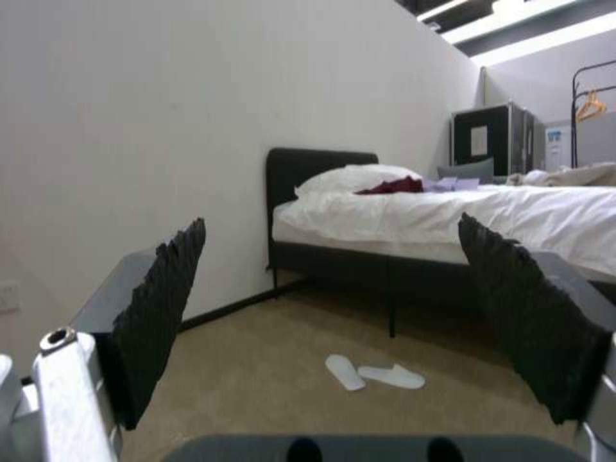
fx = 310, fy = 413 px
The camera sees the point at x=157, y=75 at a depth of 166 cm.
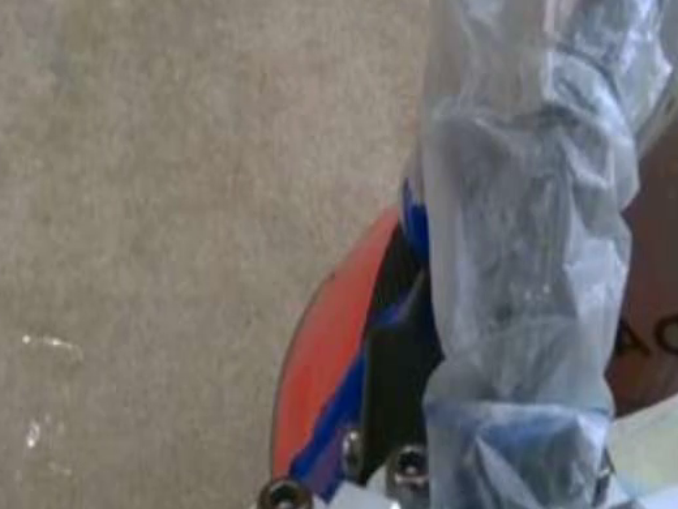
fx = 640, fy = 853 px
The camera sees the point at x=574, y=8 at a depth of 10 cm.
